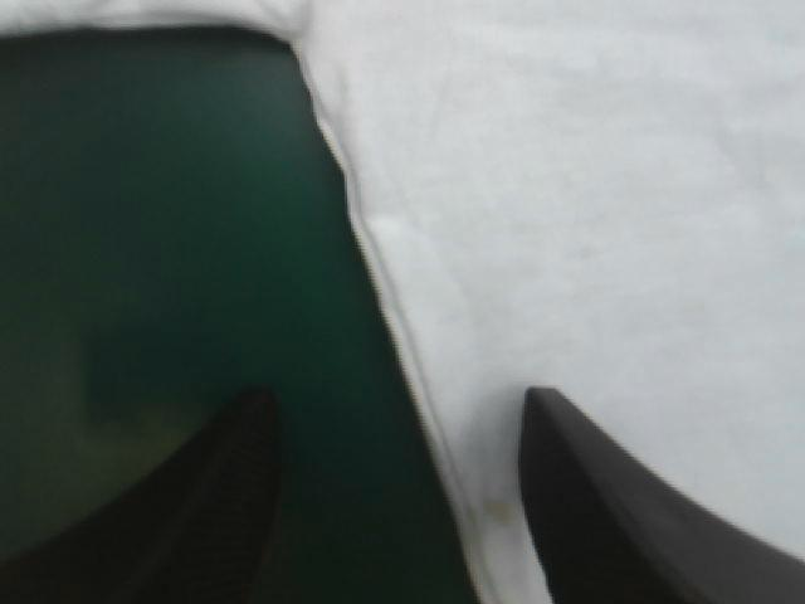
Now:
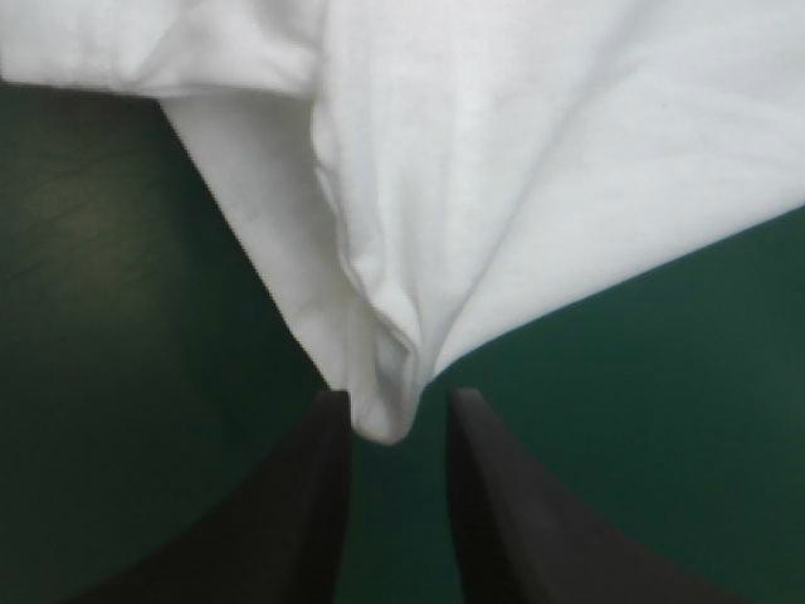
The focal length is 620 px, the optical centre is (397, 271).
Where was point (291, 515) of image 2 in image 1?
on the gripper
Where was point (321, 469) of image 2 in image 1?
on the gripper
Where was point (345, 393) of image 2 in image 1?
on the gripper
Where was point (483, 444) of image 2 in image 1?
on the gripper
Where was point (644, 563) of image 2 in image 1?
on the gripper
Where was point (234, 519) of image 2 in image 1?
on the gripper
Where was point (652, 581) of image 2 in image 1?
on the gripper
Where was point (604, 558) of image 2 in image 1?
on the gripper
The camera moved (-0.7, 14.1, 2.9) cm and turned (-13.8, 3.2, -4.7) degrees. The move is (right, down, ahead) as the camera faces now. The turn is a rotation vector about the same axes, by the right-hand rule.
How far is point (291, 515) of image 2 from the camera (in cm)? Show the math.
Match in image 1: it moves with the camera, so can't triangulate
Depth by eye: about 7.5 cm
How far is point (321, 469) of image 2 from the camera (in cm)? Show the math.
Match in image 1: it moves with the camera, so can't triangulate
Depth by eye: about 8.7 cm
